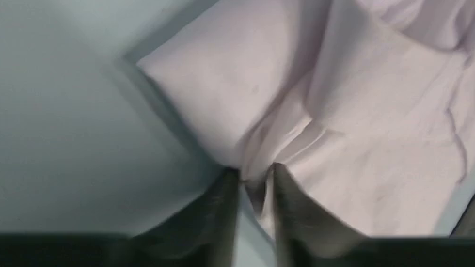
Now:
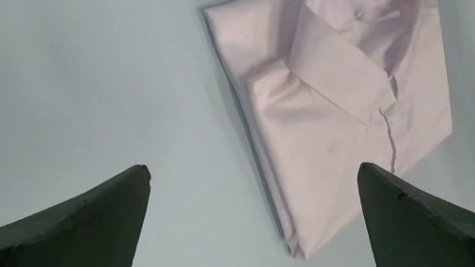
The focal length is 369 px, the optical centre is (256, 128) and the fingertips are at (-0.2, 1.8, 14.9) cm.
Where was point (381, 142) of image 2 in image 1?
[445, 146]
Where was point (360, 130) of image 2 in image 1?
[418, 148]
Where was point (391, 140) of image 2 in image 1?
[457, 138]
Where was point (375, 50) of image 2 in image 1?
[445, 23]
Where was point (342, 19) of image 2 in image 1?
out of view
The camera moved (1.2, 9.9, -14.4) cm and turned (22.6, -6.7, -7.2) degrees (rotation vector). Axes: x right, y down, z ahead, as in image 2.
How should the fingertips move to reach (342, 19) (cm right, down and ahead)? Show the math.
Match in image 1: out of view, so can't triangulate
Estimated depth: about 31.4 cm
Right of the camera = (x - centre x) * depth / focal length = (342 - 256) * 31.4 / 369 = 7.3 cm
Down from the camera = (y - centre y) * depth / focal length = (19 - 128) * 31.4 / 369 = -9.3 cm
Offset = (right, down, depth) - fingertips = (7.3, -9.3, 31.4) - (-0.2, 1.8, 14.9) = (7.5, -11.1, 16.5) cm
Would closing now pinch that exact spot? no
